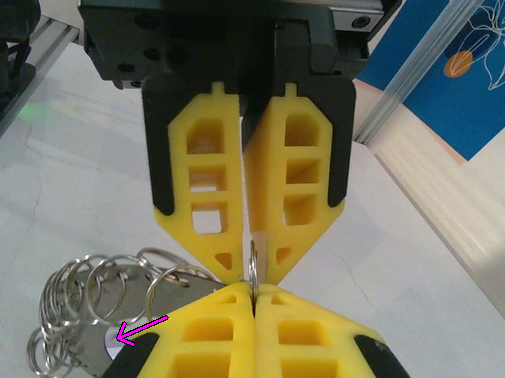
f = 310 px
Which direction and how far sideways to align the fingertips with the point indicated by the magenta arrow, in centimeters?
9.4 centimetres left.

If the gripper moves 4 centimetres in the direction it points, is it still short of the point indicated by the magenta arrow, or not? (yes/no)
Yes.

